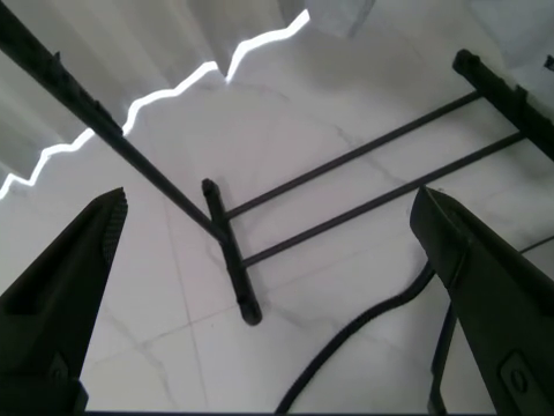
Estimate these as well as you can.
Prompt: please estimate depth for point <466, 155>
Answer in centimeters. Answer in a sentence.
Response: Along the camera's viewing axis, point <466, 155> is 87.3 centimeters out.

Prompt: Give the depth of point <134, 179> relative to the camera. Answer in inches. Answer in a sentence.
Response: In this image, the depth of point <134, 179> is roughly 44.2 inches.

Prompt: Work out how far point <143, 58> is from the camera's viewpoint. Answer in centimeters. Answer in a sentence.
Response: Point <143, 58> lies at roughly 113.1 centimeters from the camera.

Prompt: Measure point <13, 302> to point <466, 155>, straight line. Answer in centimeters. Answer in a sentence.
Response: The Euclidean distance from point <13, 302> to point <466, 155> measures 91.8 centimeters.

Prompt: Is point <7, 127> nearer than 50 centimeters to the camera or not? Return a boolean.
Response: false

